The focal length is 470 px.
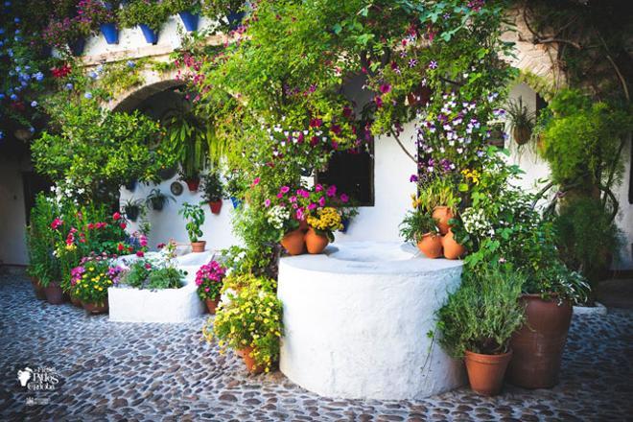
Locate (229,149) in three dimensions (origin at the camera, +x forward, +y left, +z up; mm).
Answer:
(4762, 876, 625)

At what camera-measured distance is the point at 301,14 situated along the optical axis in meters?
3.91

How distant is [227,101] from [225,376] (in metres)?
2.73

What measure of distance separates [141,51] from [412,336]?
21.0ft

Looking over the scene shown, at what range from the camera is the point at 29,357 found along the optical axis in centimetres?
468

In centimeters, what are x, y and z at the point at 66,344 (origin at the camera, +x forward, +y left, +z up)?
(504, 267, -143)

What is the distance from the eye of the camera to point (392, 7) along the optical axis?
3.77m

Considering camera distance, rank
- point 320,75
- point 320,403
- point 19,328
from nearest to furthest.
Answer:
point 320,403, point 320,75, point 19,328

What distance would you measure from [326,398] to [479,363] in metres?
1.16

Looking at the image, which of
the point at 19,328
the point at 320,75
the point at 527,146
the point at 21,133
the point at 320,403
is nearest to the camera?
the point at 320,403

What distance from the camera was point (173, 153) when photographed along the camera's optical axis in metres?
7.60

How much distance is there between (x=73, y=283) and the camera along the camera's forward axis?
20.5 ft

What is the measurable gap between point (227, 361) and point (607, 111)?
4.97 meters

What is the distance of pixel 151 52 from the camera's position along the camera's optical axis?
7.46 m

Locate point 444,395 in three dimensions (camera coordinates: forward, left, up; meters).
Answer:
(3.56, -0.97, -1.40)

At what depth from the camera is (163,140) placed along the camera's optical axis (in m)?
7.70

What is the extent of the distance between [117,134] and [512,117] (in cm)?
585

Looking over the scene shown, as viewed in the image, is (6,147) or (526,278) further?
(6,147)

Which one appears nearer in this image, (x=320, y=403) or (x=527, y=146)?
(x=320, y=403)

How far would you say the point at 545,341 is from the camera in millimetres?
3564

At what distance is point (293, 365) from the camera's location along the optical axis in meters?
3.87

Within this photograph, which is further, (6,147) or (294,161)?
(6,147)

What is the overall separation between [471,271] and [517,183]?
3948 mm
